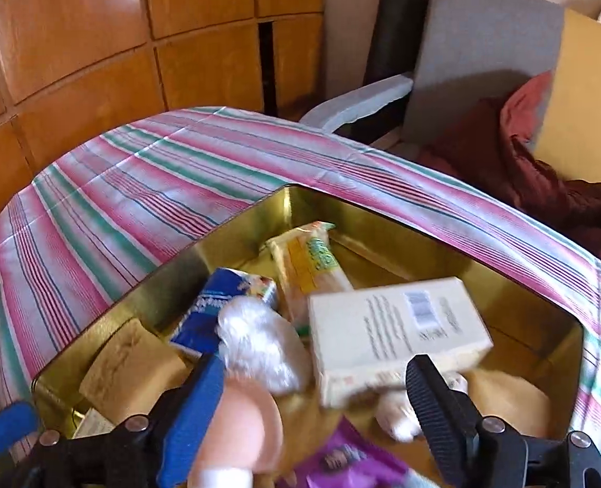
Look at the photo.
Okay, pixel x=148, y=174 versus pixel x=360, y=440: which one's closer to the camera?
Pixel x=360, y=440.
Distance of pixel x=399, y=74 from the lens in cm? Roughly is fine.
88 cm.
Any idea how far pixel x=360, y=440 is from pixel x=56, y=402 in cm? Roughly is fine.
21 cm.
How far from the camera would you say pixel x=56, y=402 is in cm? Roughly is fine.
16 cm.
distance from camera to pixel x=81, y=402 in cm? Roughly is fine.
18 cm.
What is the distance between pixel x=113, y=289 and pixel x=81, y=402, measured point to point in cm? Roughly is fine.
12 cm.
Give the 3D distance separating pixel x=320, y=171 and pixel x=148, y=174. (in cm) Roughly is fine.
26 cm.
